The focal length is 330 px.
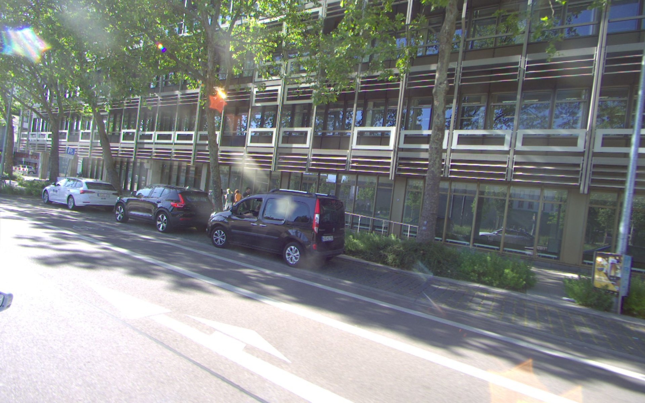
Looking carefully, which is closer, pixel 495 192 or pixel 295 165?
pixel 495 192

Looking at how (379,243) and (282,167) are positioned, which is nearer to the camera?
(379,243)

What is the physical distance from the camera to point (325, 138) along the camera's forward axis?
19.5 metres

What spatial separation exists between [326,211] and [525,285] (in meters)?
5.38

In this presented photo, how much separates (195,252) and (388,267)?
5.31 metres

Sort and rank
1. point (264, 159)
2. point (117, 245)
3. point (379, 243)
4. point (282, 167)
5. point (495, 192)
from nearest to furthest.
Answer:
point (117, 245) < point (379, 243) < point (495, 192) < point (282, 167) < point (264, 159)

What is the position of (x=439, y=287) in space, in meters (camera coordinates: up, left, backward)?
(-1.78, -2.78, -7.99)

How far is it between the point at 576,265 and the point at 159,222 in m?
16.2

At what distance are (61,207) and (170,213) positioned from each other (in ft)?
29.8

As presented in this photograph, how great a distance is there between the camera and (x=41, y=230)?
882 cm

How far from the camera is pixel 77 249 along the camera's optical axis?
7104 millimetres

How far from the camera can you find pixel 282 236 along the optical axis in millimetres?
8436

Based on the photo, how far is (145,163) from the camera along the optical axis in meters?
32.7

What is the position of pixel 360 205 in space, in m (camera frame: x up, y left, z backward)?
(0.37, -3.02, -27.02)

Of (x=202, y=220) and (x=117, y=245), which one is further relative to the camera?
(x=202, y=220)

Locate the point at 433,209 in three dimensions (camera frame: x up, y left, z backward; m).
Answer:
(0.03, -3.21, -9.73)

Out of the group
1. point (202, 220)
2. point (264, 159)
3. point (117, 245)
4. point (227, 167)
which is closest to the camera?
point (117, 245)

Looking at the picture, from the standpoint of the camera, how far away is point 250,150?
69.1 feet

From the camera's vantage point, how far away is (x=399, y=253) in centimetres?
968

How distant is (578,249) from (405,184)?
768 cm

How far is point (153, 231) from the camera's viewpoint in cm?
1168

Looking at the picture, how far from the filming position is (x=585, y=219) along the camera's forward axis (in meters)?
13.4

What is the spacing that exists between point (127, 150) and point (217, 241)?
23.4 m
